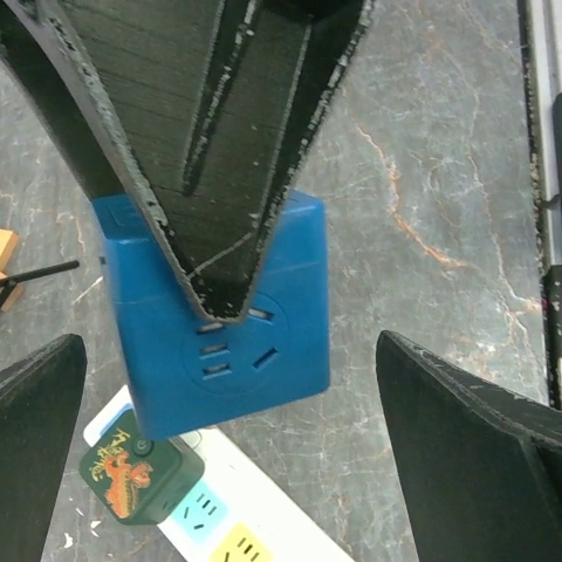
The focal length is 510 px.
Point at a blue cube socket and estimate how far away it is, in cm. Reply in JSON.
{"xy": [214, 371], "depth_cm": 13.4}
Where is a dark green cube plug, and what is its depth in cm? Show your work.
Location: (142, 473)
Opposite edges: (102, 437), (176, 504)
Span in the image = √((176 − 102)² + (504 − 437)²) = 100 px
Physical span ≈ 6.8 cm
Distance = focal length × physical span / span in the image = 510 × 6.8 / 100 = 34.7 cm
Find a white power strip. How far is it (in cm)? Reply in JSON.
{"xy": [259, 529], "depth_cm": 34.5}
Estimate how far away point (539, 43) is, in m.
0.496
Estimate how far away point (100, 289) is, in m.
0.493
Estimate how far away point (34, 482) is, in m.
0.110
